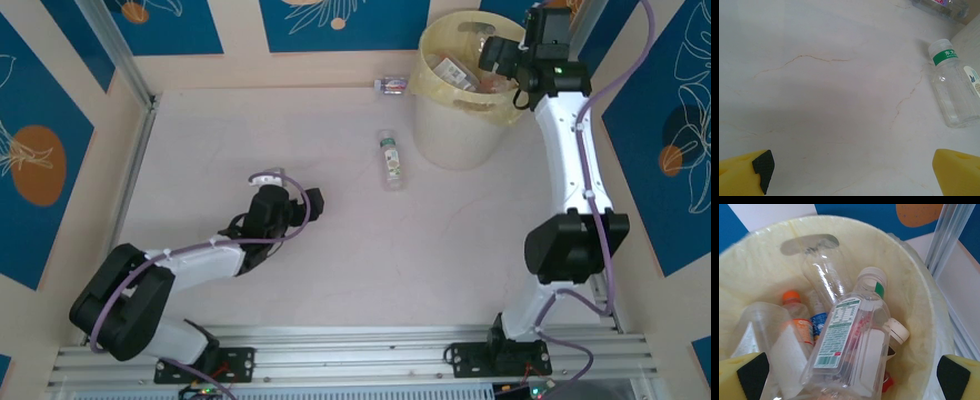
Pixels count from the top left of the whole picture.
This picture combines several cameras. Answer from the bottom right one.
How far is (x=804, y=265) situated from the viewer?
25.2 cm

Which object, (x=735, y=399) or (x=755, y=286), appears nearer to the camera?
(x=735, y=399)

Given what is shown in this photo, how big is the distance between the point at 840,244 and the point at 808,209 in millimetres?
114

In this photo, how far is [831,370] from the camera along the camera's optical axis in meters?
0.135

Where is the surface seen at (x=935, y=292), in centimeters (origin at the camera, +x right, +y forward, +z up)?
(7.9, 15.7, 0.9)

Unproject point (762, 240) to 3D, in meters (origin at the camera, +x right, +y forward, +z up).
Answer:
(-0.112, 0.222, 0.078)

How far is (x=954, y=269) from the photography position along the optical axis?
1.390 feet

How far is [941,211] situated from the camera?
1.185 ft

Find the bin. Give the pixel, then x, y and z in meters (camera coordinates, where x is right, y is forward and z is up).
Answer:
(753, 273), at (-0.124, 0.225, 0.037)

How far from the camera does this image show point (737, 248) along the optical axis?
213 millimetres

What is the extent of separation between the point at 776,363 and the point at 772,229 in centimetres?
16.3

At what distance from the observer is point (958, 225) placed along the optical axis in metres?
0.360

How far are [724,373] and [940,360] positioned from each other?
0.330 feet

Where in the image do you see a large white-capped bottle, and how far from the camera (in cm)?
(851, 340), 14.8 cm

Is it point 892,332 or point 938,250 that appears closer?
point 892,332

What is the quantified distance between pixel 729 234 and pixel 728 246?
0.089 feet

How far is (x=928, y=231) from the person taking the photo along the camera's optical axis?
15.83 inches

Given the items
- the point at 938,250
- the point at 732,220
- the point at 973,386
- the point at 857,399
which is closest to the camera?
the point at 973,386

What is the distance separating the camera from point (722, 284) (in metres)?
0.201
